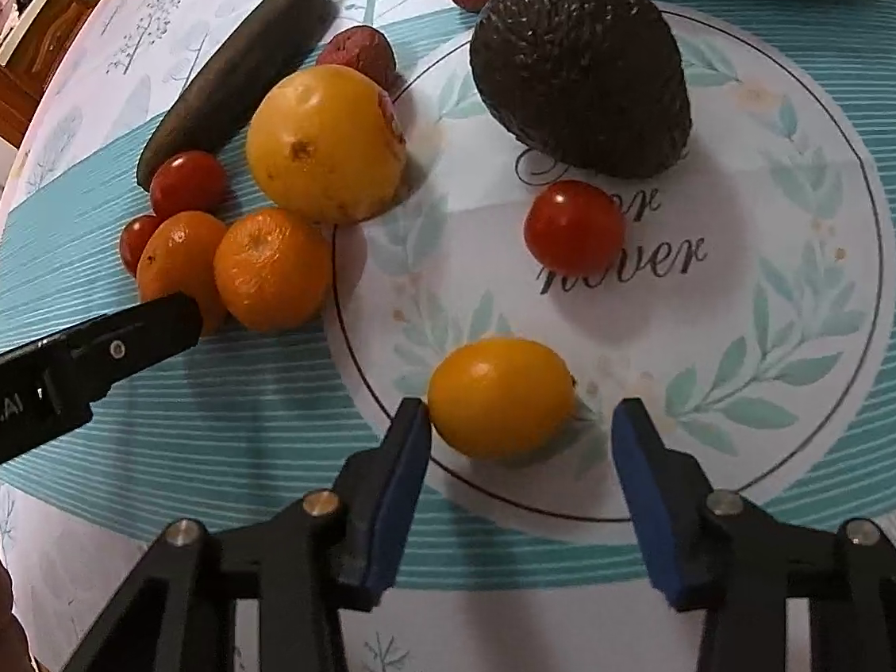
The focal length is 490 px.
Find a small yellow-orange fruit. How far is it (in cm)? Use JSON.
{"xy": [501, 396], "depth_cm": 10.9}
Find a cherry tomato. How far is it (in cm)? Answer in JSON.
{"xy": [572, 226], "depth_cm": 12.6}
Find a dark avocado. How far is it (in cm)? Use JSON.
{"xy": [578, 67], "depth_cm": 11.3}
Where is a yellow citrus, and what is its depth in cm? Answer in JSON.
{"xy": [325, 142], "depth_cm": 12.7}
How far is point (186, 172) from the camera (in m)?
0.157
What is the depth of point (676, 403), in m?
0.127
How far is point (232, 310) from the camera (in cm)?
13.2
